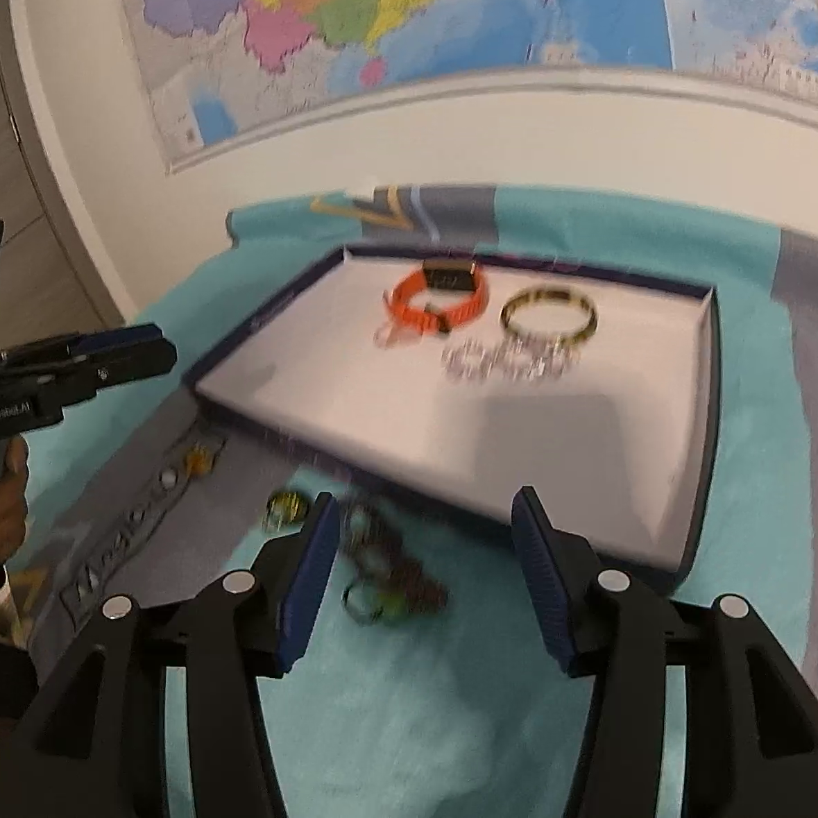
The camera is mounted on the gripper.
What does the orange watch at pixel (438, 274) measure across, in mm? 73mm.
